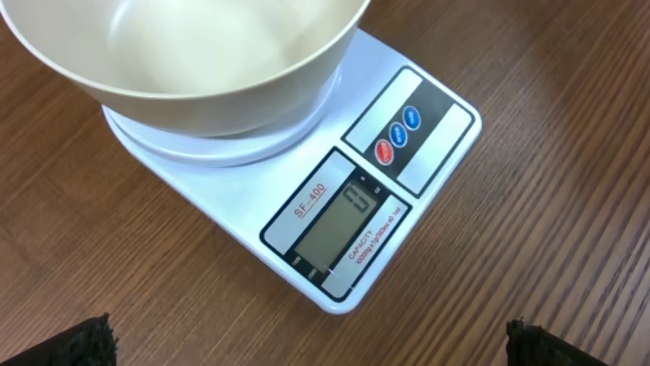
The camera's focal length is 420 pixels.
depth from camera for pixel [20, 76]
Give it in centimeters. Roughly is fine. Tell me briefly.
The depth is 27 cm.
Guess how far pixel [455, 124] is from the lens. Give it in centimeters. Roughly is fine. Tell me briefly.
Depth: 25 cm.
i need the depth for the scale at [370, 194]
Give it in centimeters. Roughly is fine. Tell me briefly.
23 cm or so.
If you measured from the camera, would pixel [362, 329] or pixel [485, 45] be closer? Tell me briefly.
Pixel [362, 329] is closer to the camera.
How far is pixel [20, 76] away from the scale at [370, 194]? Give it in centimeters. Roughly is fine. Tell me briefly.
The distance is about 24 cm.
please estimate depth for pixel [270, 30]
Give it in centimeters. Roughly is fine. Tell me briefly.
The depth is 25 cm.
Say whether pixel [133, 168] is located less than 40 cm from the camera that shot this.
yep
